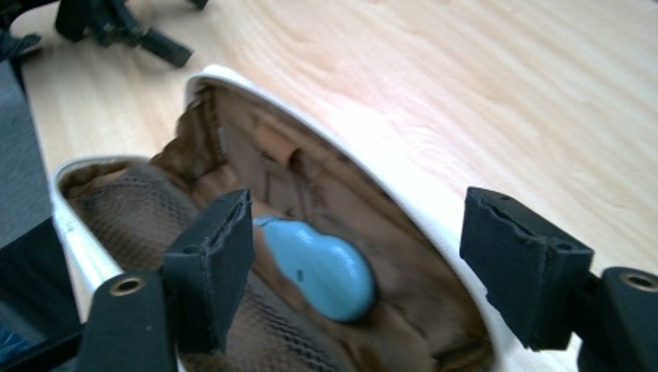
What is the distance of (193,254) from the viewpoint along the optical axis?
6.5 cm

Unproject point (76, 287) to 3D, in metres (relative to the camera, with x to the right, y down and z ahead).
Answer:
(-0.164, 0.066, 0.218)

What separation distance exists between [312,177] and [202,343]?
116 millimetres

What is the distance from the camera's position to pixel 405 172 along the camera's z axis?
260 millimetres

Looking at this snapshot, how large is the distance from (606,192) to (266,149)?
0.250m

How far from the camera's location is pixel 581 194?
248mm

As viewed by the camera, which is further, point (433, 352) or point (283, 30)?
point (283, 30)

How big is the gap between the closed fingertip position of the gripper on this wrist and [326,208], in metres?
0.077

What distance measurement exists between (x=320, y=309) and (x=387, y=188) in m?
0.103

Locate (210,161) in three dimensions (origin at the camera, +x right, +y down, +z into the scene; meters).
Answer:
(-0.085, -0.017, 0.244)

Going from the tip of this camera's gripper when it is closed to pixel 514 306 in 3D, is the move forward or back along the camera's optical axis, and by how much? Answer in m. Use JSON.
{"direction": "back", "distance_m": 0.036}

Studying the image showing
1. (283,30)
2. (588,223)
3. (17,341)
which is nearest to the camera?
(588,223)

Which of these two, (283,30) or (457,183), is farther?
(283,30)

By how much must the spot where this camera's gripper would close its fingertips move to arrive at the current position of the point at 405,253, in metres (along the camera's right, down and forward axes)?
(0.026, 0.024, 0.038)

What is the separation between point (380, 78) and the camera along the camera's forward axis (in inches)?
12.29

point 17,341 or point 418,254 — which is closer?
point 418,254

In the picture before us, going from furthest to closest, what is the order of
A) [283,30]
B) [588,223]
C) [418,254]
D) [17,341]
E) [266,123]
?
[283,30]
[17,341]
[588,223]
[266,123]
[418,254]

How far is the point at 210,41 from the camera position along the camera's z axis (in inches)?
13.59

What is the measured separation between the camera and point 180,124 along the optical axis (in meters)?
0.212

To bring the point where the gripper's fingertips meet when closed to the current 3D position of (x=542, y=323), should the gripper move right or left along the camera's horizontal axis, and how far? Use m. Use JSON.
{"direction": "right", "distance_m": 0.036}

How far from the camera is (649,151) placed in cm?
26.5

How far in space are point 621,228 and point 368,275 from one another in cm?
19.0

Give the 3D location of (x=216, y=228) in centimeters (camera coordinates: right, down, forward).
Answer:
(-2.5, 1.0, 7.5)

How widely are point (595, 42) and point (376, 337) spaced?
1.163 ft

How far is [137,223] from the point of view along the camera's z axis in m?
0.169

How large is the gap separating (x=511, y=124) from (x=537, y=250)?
0.812 ft

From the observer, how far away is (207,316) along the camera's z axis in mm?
67
